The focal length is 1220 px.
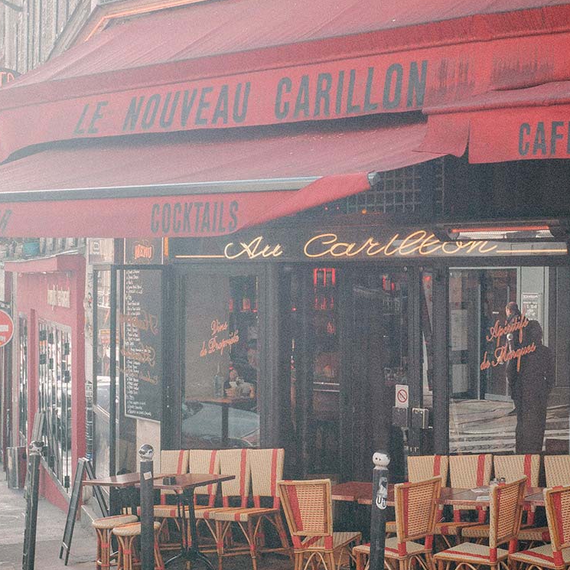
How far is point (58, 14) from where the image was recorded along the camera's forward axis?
1846 cm

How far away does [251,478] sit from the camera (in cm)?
1052

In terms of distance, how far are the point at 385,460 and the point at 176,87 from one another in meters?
4.64

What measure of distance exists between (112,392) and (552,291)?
4662mm

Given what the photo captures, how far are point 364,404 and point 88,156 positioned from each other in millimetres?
3187

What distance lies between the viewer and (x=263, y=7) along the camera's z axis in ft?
34.5

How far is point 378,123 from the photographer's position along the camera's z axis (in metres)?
9.02

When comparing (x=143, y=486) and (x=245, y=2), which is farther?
(x=245, y=2)

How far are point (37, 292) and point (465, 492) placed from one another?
35.6ft

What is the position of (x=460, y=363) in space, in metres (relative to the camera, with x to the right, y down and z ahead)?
(1.39, 0.62, 9.65)

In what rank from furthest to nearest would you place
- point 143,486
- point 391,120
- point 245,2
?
point 245,2 → point 391,120 → point 143,486

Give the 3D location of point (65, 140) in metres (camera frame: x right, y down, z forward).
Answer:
(-1.93, -1.27, 10.98)

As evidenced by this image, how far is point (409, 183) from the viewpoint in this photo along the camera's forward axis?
985 cm

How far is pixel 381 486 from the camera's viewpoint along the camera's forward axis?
21.2 feet

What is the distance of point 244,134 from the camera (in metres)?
9.81

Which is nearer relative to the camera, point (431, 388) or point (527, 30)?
point (527, 30)

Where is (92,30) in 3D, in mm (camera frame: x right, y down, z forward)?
(-1968, -2604, 12793)

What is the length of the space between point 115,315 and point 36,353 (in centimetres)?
713

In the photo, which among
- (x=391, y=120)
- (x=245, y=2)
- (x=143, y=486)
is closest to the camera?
(x=143, y=486)

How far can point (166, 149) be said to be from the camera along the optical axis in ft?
33.0

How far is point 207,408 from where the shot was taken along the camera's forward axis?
11.2m

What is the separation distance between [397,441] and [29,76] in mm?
5138

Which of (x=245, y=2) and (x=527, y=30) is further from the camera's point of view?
(x=245, y=2)
